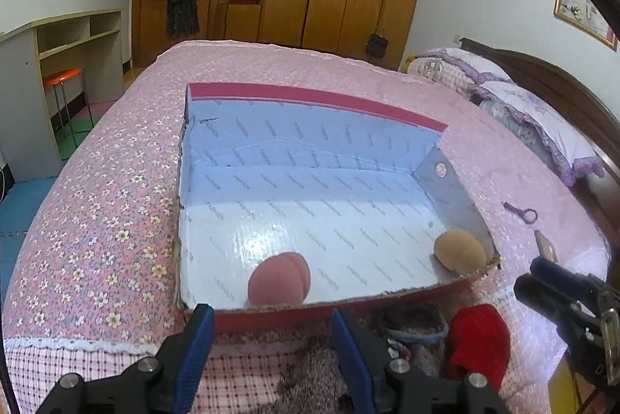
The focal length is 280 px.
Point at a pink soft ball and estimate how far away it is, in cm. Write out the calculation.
Pixel: (279, 279)
Edge pixels: (248, 280), (310, 277)
Size in pixels = sqrt((310 - 248)^2 + (280 - 277)^2) = 62 px
Physical size ≈ 3.9 cm
Distance from the camera = focal length * physical size / size in pixels = 280 * 3.9 / 62 = 17.6 cm
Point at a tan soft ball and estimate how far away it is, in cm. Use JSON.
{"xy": [460, 251], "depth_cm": 21.1}
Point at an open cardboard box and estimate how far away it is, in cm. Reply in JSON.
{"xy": [319, 198], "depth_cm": 25.8}
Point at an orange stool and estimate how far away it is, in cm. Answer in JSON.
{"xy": [63, 78], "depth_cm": 85.6}
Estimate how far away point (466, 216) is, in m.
0.242
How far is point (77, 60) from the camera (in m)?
1.214
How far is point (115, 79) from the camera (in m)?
1.551
